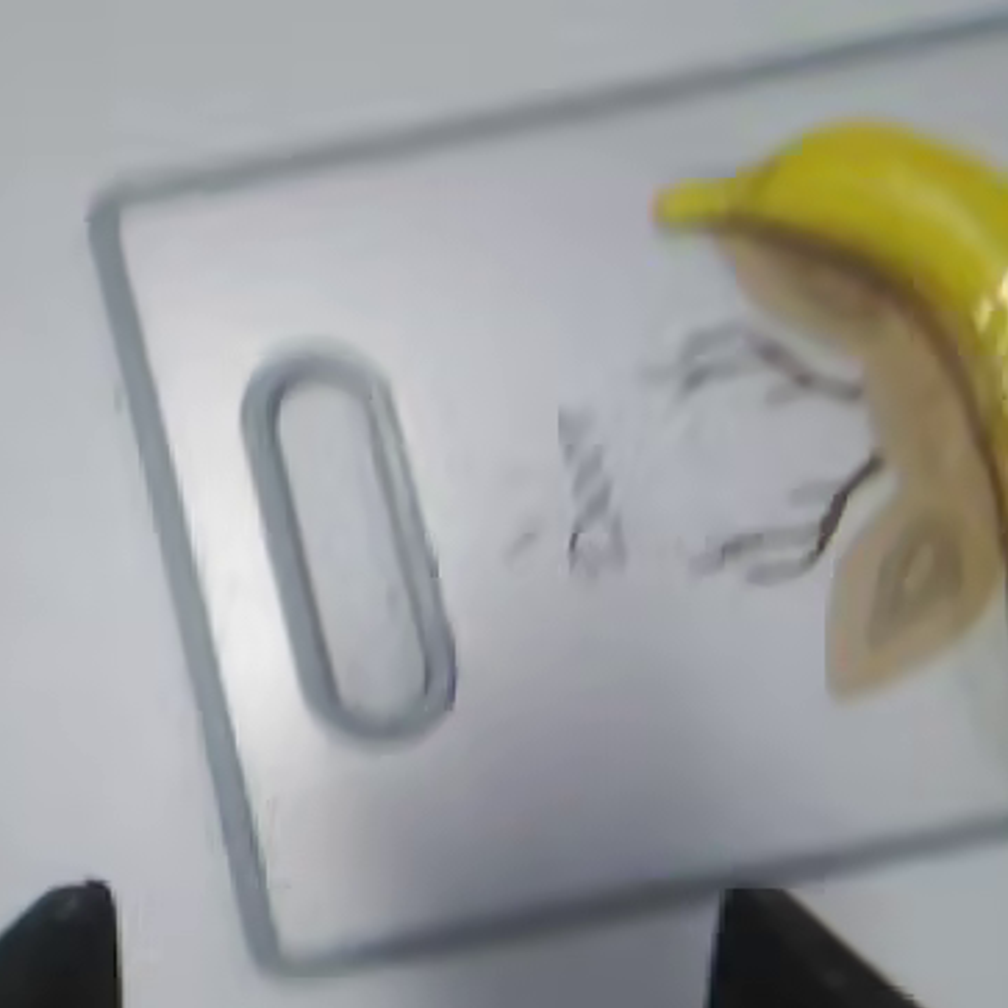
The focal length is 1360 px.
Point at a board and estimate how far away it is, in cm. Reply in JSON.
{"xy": [326, 889], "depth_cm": 35.0}
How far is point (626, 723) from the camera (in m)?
0.351
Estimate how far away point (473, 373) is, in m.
0.364
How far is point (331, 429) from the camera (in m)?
0.364
